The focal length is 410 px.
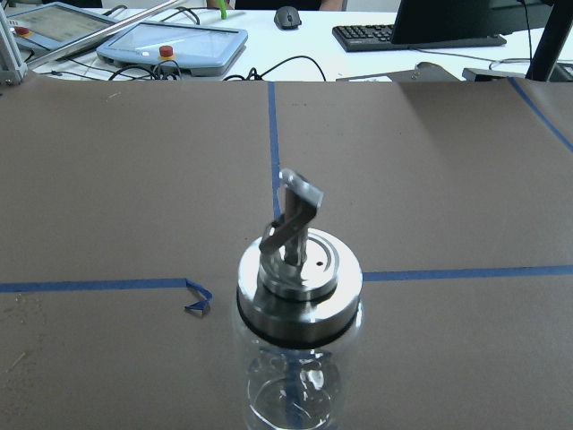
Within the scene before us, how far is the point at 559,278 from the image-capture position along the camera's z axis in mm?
389

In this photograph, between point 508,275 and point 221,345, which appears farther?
point 508,275

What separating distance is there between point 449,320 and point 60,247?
0.360 meters

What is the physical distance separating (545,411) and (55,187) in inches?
19.72

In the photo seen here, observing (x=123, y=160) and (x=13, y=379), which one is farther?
(x=123, y=160)

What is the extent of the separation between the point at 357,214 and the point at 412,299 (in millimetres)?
115

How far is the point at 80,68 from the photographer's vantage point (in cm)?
89.5

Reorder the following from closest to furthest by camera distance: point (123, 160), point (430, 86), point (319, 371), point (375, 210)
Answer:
point (319, 371), point (375, 210), point (123, 160), point (430, 86)

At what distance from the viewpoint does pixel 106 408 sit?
28.5 cm

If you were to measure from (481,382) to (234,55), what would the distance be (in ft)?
2.720

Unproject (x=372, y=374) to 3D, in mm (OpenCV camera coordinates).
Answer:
(63, 121, 311)

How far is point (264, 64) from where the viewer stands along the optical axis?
0.958 metres

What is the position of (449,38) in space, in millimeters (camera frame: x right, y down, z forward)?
(288, -311, 733)

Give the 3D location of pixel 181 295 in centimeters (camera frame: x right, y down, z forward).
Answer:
(-9.2, 7.0, 35.8)

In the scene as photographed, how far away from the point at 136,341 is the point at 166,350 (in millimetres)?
26

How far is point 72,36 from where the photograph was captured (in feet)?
3.126

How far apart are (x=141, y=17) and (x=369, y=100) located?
72.1 cm

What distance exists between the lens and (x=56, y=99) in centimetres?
60.0

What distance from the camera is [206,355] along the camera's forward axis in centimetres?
31.8

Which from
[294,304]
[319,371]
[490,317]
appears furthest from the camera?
[490,317]

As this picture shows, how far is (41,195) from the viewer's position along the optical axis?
0.446 m

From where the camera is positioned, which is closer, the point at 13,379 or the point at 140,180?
the point at 13,379

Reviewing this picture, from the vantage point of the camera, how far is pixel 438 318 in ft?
1.151
